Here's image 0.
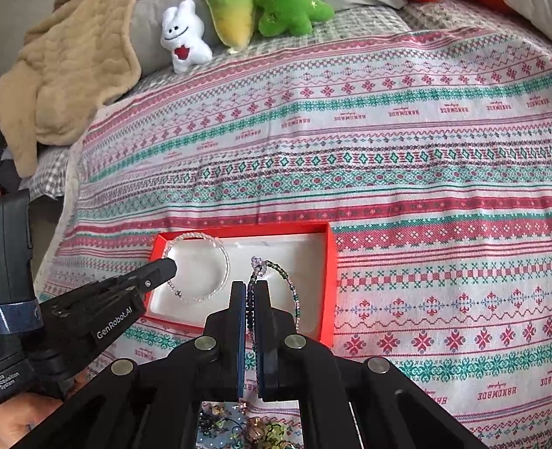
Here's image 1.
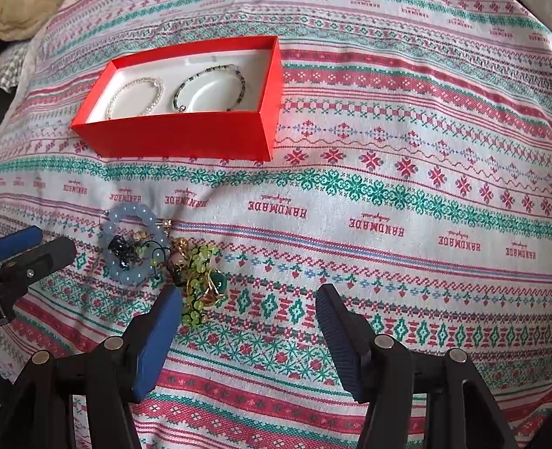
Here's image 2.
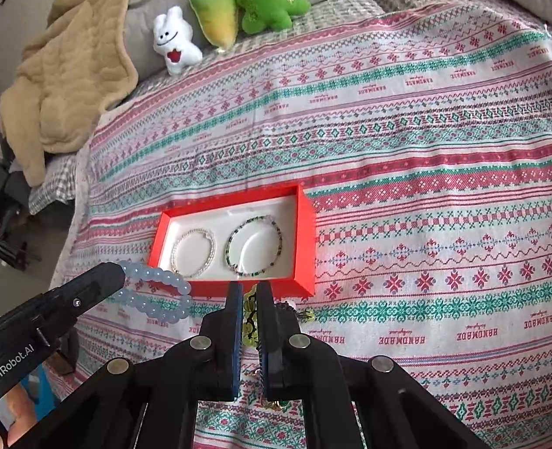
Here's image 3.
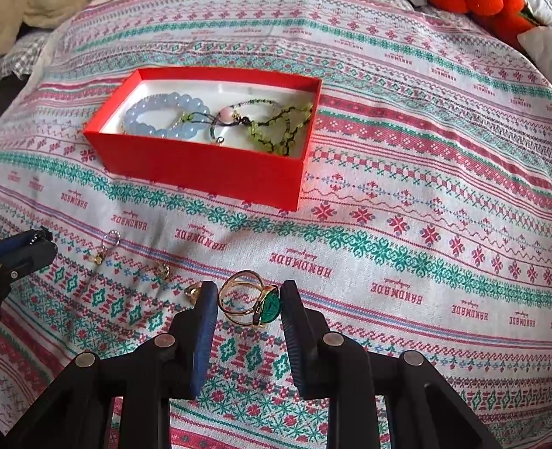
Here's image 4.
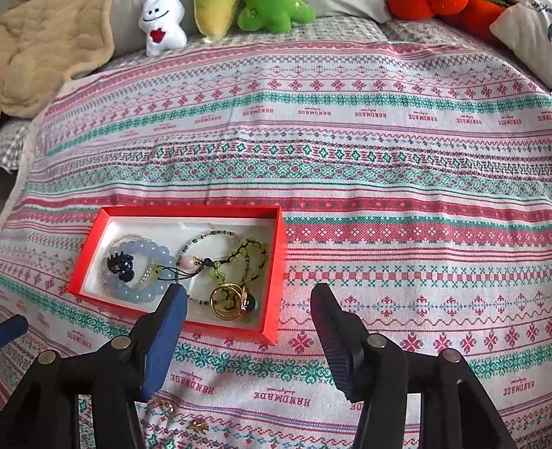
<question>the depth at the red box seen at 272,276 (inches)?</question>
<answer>6.7 in</answer>
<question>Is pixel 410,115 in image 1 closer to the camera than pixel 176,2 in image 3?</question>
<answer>yes</answer>
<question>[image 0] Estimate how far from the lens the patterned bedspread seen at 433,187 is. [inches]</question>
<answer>9.2 in</answer>
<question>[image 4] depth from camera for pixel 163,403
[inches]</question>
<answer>6.8 in</answer>
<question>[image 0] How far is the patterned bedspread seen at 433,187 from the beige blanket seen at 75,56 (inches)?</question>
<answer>43.2 in</answer>
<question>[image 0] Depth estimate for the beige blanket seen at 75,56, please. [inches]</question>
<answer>24.1 in</answer>
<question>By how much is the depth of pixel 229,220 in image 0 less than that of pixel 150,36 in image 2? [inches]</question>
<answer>10.8 in</answer>
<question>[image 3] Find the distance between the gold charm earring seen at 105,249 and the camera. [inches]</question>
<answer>7.3 in</answer>
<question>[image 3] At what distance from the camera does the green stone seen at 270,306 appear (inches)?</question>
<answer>5.0 in</answer>
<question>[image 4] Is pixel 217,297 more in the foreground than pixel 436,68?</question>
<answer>yes</answer>
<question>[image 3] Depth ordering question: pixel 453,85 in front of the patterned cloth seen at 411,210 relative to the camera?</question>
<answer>no</answer>
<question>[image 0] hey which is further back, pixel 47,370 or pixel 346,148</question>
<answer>pixel 346,148</answer>
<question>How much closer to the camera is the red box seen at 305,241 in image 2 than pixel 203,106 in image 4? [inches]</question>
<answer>4.4 in</answer>
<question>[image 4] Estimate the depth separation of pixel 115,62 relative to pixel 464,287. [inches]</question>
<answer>15.0 in</answer>
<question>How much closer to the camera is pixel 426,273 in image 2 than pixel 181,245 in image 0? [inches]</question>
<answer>2.6 in</answer>
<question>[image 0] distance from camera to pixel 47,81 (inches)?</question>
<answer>25.5 in</answer>
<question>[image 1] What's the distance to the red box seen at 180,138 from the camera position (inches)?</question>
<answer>7.5 in</answer>
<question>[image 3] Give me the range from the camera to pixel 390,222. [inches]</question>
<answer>7.3 in</answer>
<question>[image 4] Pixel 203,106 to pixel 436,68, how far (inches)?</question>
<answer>14.0 in</answer>
